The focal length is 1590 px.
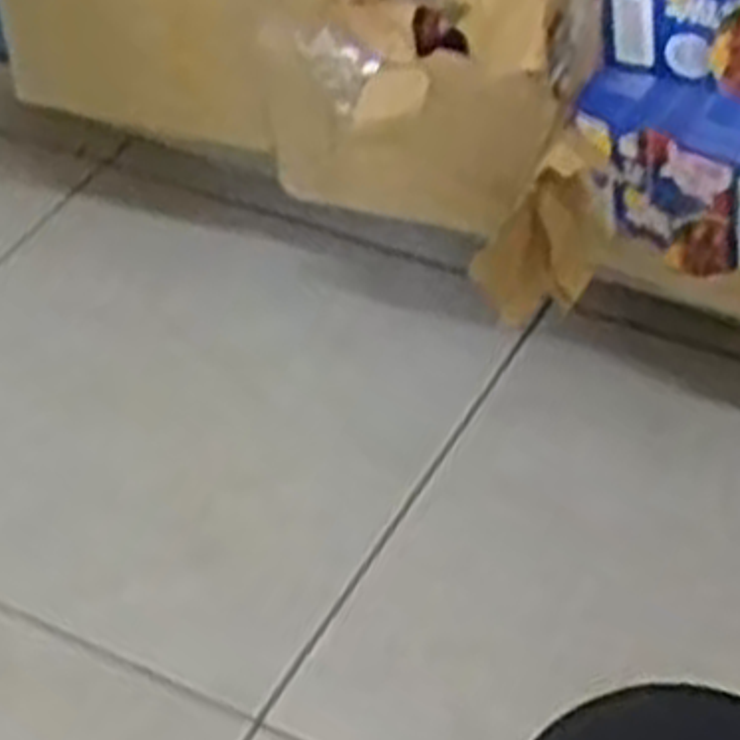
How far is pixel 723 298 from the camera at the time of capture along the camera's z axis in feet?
4.70

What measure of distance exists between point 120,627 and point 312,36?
1.864 feet

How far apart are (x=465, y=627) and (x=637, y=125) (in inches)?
18.89

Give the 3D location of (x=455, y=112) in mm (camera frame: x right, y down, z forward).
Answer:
(78, -235, 1442)

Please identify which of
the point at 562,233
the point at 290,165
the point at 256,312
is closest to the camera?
the point at 562,233

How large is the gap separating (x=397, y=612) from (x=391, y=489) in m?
0.14

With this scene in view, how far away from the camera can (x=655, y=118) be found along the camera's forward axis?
141.8cm

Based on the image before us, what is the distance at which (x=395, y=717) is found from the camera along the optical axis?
54.81 inches

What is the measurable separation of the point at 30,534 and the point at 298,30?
1.843 ft

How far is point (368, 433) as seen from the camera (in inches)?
63.82

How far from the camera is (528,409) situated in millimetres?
1617

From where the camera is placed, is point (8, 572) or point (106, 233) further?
point (106, 233)

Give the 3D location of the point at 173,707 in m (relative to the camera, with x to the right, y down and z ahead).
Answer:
(-0.174, 0.299, 1.425)

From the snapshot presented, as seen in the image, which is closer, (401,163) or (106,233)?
(401,163)

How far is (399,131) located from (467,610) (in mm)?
446

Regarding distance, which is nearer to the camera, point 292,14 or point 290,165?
point 292,14

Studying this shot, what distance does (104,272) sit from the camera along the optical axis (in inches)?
74.65

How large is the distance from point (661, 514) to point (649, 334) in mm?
210

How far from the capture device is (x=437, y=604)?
4.862 ft

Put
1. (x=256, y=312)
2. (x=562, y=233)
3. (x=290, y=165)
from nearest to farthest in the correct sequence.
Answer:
1. (x=562, y=233)
2. (x=290, y=165)
3. (x=256, y=312)

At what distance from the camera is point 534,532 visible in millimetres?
1529

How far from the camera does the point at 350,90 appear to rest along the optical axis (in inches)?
57.77

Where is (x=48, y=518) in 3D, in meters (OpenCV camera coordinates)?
(-0.322, 0.148, 1.605)
